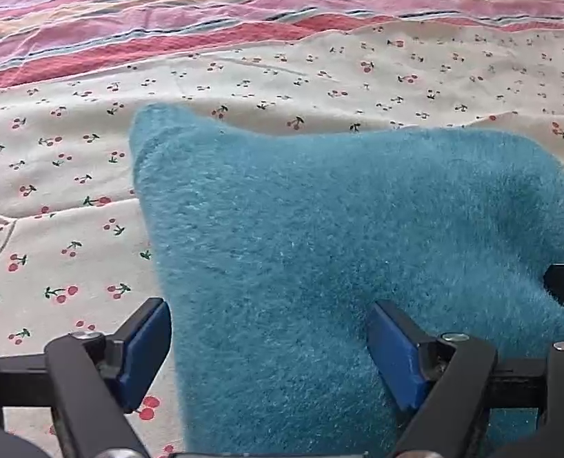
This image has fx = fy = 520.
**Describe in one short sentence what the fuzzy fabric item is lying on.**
The fuzzy fabric item is lying on a cherry-print cloth.

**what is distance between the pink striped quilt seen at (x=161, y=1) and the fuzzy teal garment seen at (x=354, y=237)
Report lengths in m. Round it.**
About 0.49 metres

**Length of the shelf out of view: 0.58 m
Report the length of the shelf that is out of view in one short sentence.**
The shelf is 0.58 m long.

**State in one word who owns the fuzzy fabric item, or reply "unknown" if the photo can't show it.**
Unknown

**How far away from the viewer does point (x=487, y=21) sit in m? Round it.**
About 0.58 metres

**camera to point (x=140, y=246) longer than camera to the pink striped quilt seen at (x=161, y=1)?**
No

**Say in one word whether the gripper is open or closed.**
Open

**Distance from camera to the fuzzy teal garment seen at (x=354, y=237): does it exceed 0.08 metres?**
Yes

